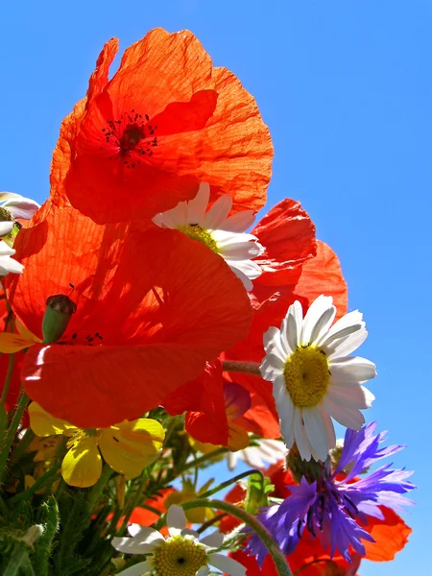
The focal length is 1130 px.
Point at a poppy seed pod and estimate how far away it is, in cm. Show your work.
Pixel: (57, 317)
Edge pixels: (47, 343), (64, 295)
Apparent size = sqrt((64 - 47)^2 + (343 - 295)^2) = 51 px
True size ≈ 1.3 cm
Distance from the camera = focal length * true size / apparent size = 1130 * 1.3 / 51 = 28.8 cm
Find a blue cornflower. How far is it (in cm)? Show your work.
Pixel: (338, 499)
Edge pixels: (257, 557), (403, 447)
Apparent size = sqrt((403 - 257)^2 + (557 - 447)^2) = 183 px
True size ≈ 5.9 cm
Distance from the camera = focal length * true size / apparent size = 1130 * 5.9 / 183 = 36.4 cm
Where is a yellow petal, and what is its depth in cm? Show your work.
Pixel: (132, 445)
Edge pixels: (105, 459), (163, 430)
Apparent size = sqrt((163 - 105)^2 + (459 - 430)^2) = 65 px
True size ≈ 1.8 cm
Distance from the camera = focal length * true size / apparent size = 1130 * 1.8 / 65 = 31.3 cm
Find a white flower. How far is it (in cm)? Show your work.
Pixel: (318, 375)
Edge pixels: (318, 297), (318, 458)
Apparent size = 458 - 297 = 161 px
True size ≈ 4.8 cm
Distance from the camera = focal length * true size / apparent size = 1130 * 4.8 / 161 = 33.7 cm
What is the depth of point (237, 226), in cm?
33.9
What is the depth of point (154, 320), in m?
0.304
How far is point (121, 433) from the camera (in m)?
0.320
